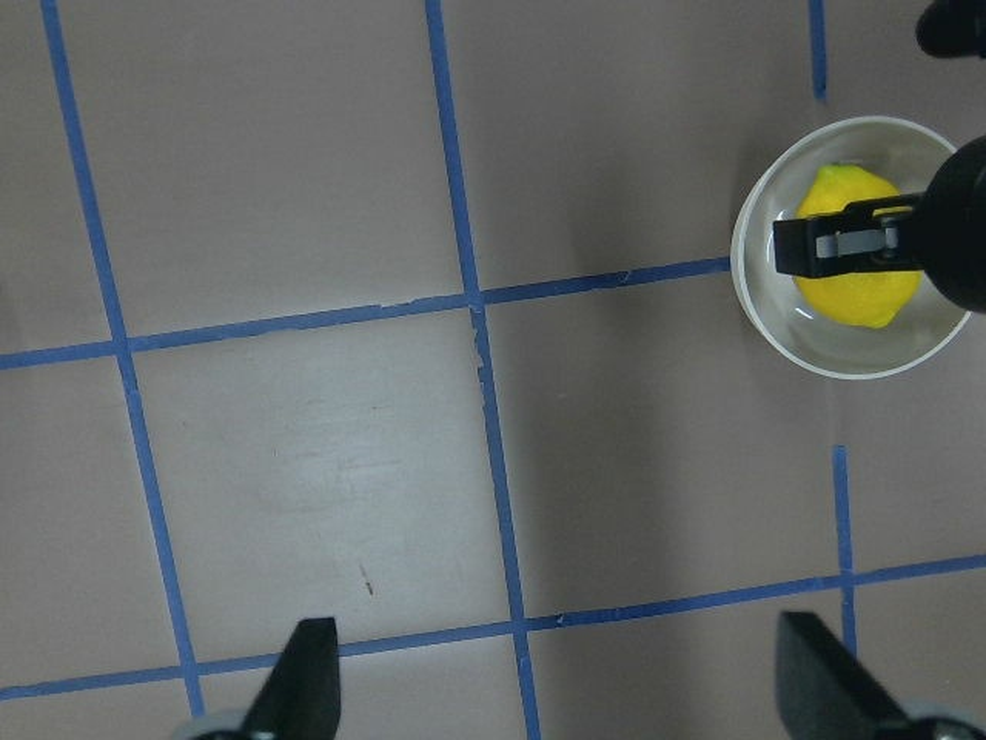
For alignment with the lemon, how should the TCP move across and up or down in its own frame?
Right: 198 mm and up: 70 mm.
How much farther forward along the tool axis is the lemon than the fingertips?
About 272 mm.
